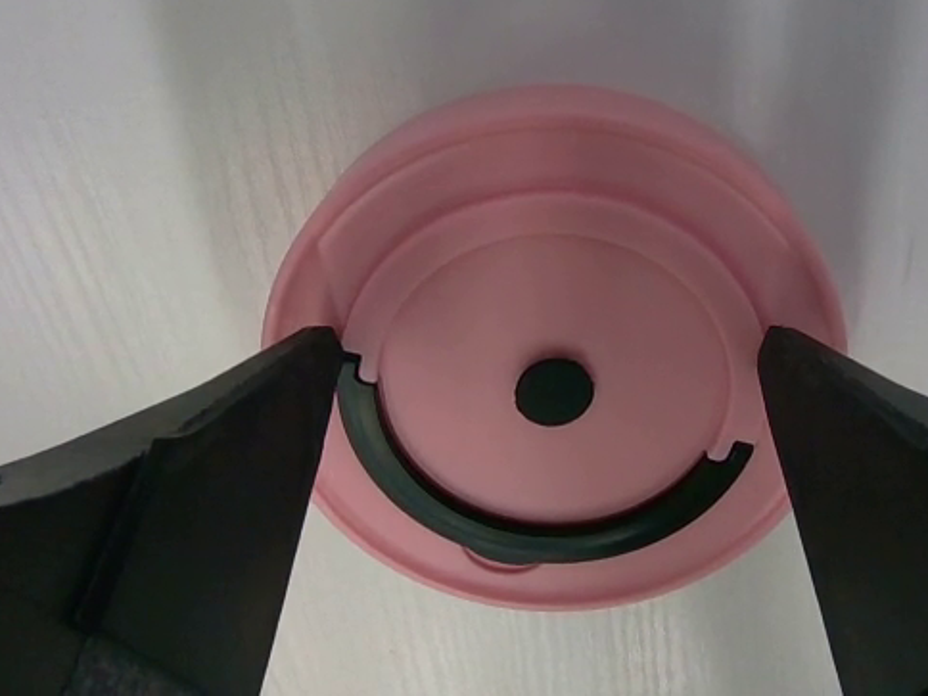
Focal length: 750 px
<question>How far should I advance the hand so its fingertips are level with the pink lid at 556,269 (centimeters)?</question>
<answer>0.8</answer>
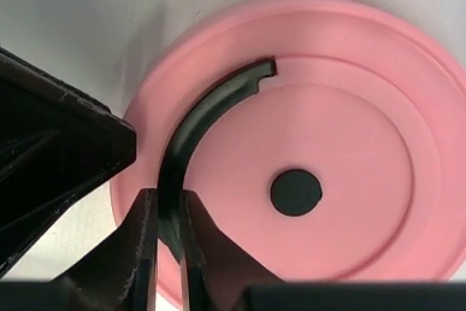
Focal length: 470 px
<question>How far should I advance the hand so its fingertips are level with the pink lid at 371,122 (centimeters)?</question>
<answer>1.5</answer>
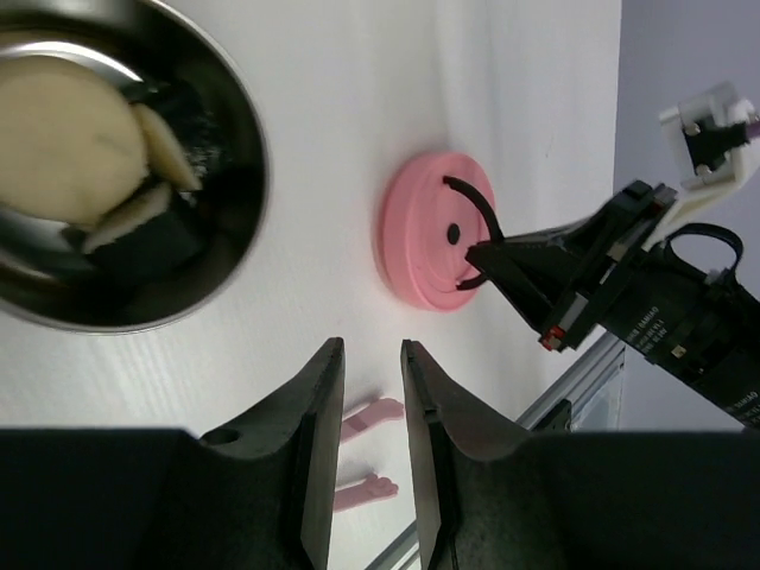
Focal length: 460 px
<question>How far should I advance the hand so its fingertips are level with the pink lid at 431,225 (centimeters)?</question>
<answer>17.3</answer>
